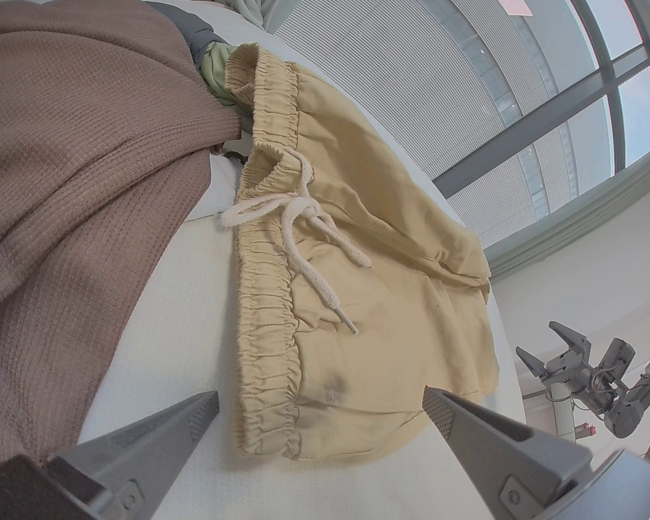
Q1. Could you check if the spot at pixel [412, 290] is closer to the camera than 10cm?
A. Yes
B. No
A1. B

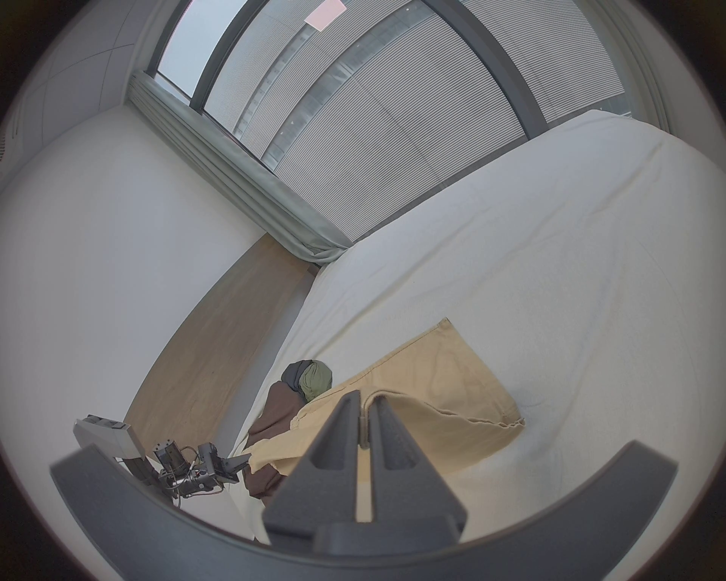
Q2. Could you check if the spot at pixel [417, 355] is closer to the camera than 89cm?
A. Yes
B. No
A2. A

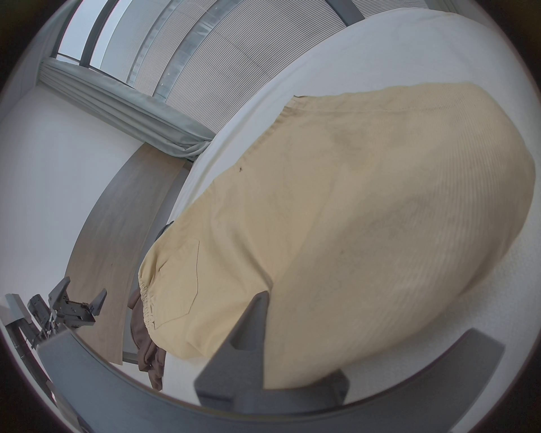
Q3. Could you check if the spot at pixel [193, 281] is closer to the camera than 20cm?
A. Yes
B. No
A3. A

